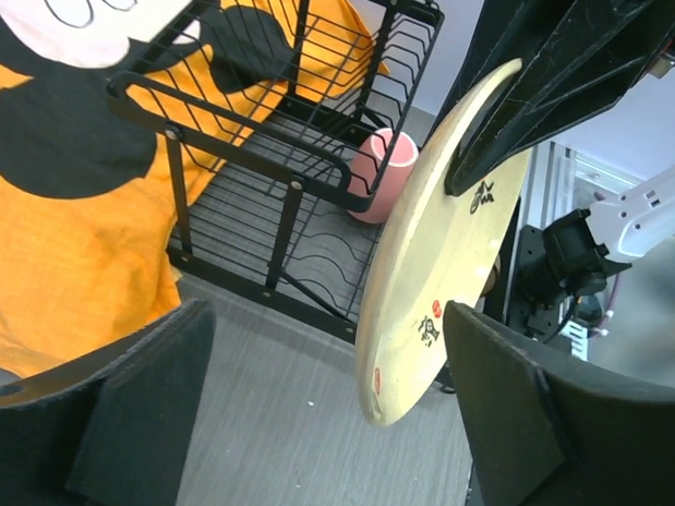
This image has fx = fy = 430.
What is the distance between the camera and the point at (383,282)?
The depth is 4.6 in.
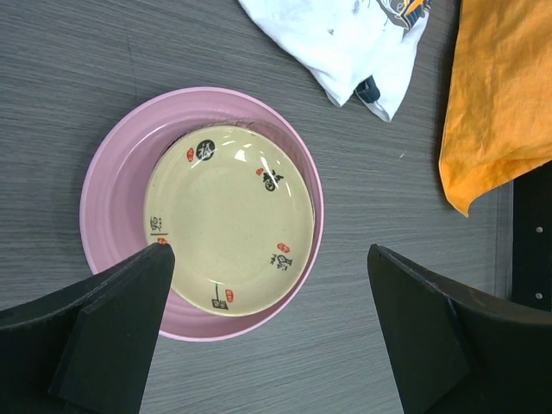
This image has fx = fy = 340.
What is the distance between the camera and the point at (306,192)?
The depth is 12.3 in.
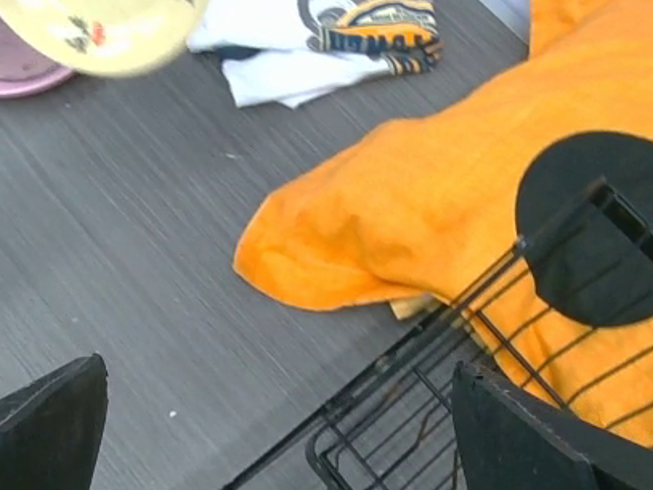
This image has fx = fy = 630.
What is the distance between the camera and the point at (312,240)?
The depth is 21.0 in.
